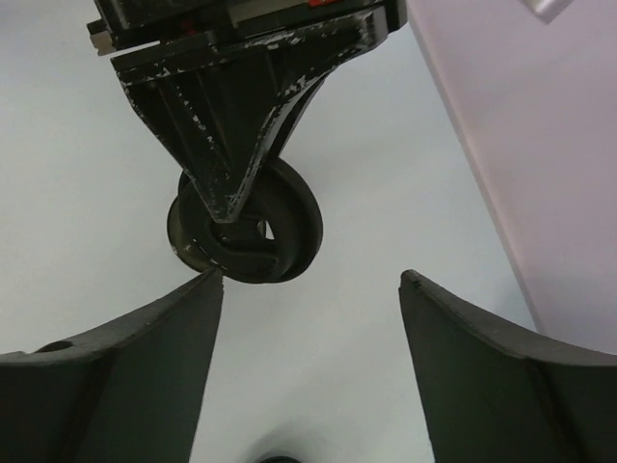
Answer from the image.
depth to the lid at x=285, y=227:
7.8 inches
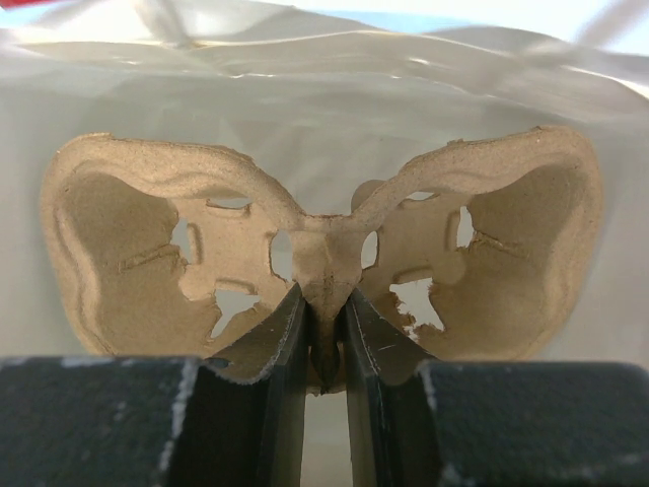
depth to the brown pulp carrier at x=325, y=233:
4.6 inches
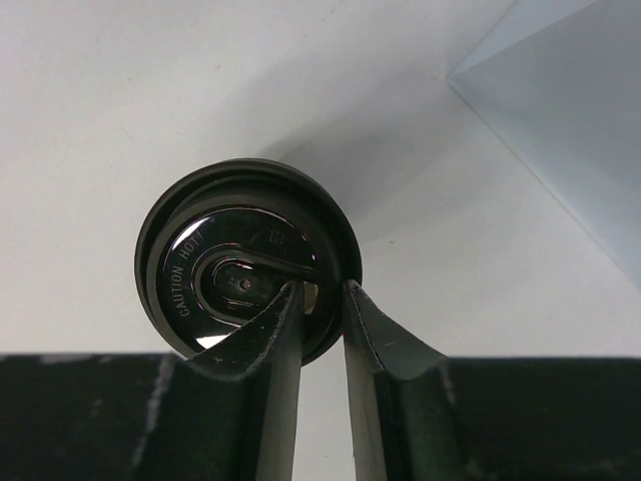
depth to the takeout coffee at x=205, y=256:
5.6 inches
